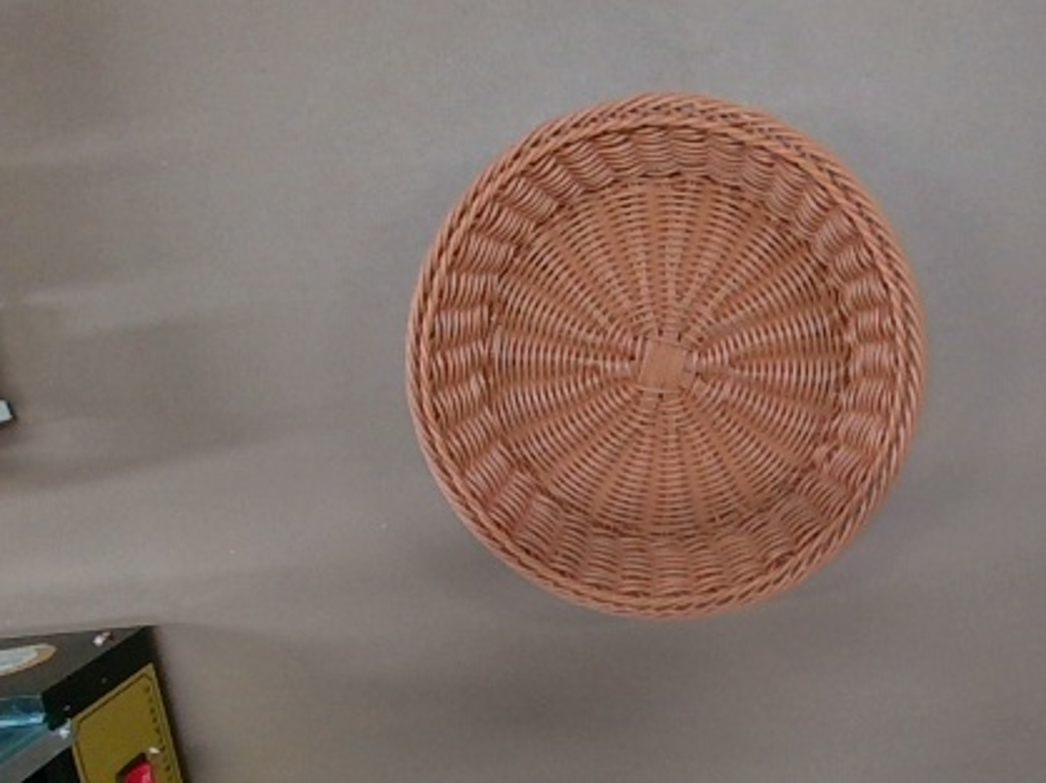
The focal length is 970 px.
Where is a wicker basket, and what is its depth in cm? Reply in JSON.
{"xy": [669, 313], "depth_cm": 58.0}
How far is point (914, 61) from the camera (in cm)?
55.8
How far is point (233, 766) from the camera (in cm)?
67.7
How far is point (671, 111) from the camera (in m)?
0.514
